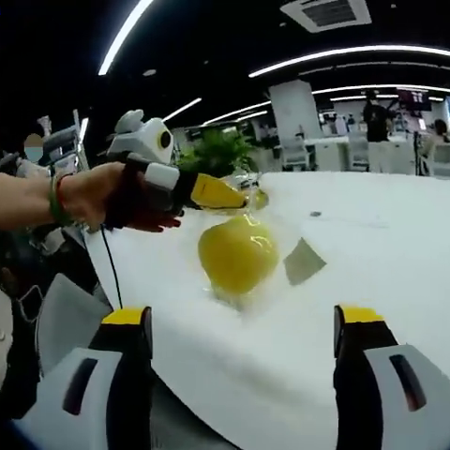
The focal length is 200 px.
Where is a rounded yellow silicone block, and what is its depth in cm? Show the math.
Position in the image: (237, 252)
Edges: (221, 223), (256, 285)
Apparent span = sqrt((256 - 221)**2 + (285 - 223)**2) = 71 px
Actual span ~ 6.7 cm
Depth = focal length * actual span / apparent span = 200 * 6.7 / 71 = 18.9 cm
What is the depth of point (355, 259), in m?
0.376
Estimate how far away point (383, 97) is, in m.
3.538
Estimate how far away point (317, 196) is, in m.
0.758
